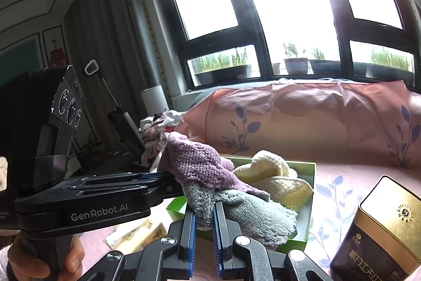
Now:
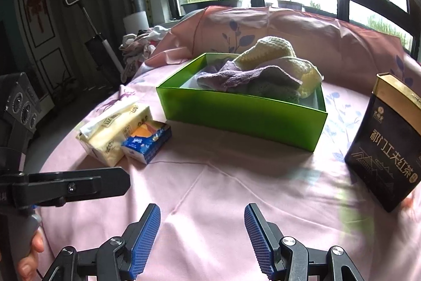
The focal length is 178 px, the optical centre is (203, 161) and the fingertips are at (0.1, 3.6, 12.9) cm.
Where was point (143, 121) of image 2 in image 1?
[158, 234]
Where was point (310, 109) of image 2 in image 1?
[292, 240]
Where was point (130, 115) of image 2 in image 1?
[146, 230]
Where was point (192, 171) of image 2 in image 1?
out of view
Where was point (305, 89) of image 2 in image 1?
[294, 206]
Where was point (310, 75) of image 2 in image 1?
[300, 192]
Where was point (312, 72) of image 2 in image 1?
[303, 188]
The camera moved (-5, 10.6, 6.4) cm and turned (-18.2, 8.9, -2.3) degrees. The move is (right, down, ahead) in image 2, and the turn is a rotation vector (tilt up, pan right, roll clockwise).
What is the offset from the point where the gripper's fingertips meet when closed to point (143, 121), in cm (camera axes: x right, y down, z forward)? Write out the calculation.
In image 1: (158, 234)
Lens distortion: too large to triangulate
Estimated depth ~ 29.1 cm
Right of the camera ~ -10.3 cm
Down from the camera ~ -6.9 cm
Offset = (right, down, depth) - fingertips = (-10.3, -6.9, 29.1) - (0.1, 3.6, 12.9) = (-10.4, -10.5, 16.2) cm
Between the fingers? no
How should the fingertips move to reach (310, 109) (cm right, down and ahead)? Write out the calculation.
In image 1: (292, 240)
Lens distortion: too large to triangulate
Estimated depth ~ 18.3 cm
Right of the camera ~ 13.2 cm
Down from the camera ~ -6.3 cm
Offset = (right, down, depth) - fingertips = (13.2, -6.3, 18.3) - (0.1, 3.6, 12.9) = (13.1, -9.9, 5.4) cm
Between the fingers? no
